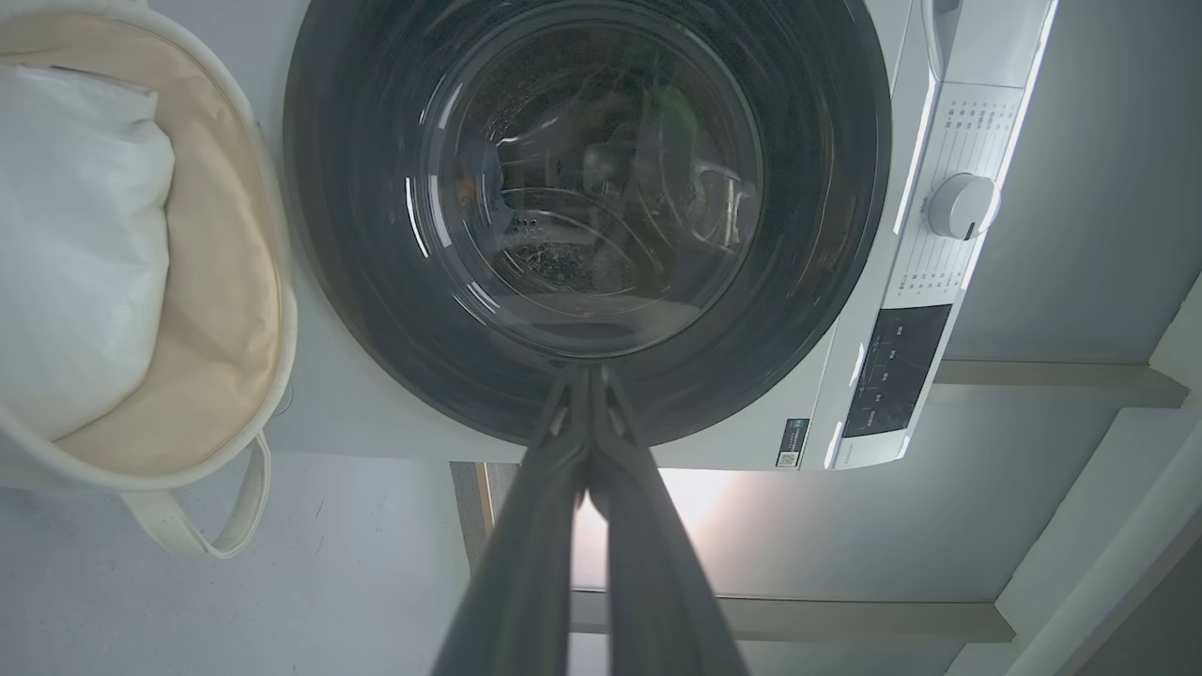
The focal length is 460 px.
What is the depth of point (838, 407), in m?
0.503
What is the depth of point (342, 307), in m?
0.445
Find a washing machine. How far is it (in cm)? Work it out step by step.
Location: (661, 186)
Edge pixels: (298, 235), (986, 235)
Size in pixels = 986 - 298 = 688 px
Real size ≈ 64.0 cm
Depth = focal length · real size / size in pixels = 460 · 64.0 / 688 = 42.8 cm
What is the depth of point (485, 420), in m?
0.477
